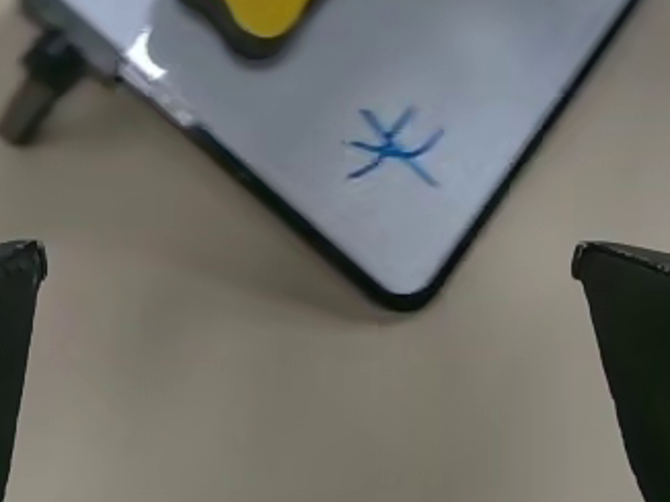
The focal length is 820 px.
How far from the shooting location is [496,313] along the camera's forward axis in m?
0.223

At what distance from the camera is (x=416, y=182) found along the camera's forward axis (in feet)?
0.712

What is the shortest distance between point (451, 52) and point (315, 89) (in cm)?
4.3

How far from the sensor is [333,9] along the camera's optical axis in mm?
220

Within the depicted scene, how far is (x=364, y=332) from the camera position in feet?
0.735

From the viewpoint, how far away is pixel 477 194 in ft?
0.729

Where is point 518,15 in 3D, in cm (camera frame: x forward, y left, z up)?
(23.9, -5.3, 6.9)

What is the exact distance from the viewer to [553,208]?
0.239m

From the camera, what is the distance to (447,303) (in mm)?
226

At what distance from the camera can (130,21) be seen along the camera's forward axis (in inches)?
7.69

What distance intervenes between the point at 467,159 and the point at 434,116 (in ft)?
0.048

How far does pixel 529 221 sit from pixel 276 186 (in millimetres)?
78

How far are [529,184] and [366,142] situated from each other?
0.185 ft

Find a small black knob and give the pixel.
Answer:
[31, 99]

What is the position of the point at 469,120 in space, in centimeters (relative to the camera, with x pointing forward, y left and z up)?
(22.7, -3.7, 3.6)
